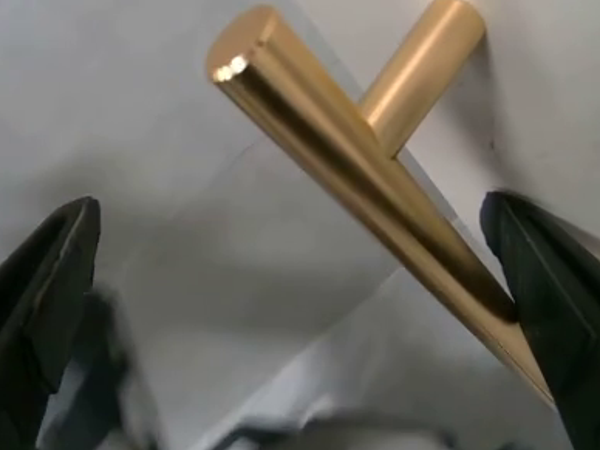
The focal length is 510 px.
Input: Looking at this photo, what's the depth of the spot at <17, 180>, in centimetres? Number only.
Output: 57.1
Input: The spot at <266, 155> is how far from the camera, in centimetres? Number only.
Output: 66.5
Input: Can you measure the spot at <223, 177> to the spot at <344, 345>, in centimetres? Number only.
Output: 41.1
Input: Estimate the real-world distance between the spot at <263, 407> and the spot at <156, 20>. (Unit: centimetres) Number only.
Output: 71.2
